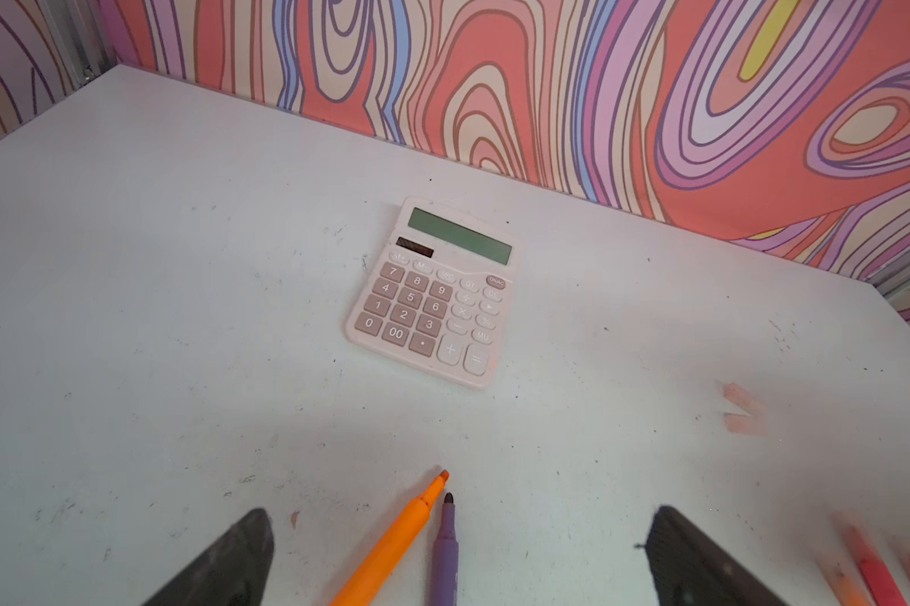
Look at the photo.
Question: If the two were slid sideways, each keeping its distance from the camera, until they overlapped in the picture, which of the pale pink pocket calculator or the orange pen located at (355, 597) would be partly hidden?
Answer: the pale pink pocket calculator

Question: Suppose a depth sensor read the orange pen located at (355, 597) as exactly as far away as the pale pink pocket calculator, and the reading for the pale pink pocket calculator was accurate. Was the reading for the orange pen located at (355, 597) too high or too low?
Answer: too high

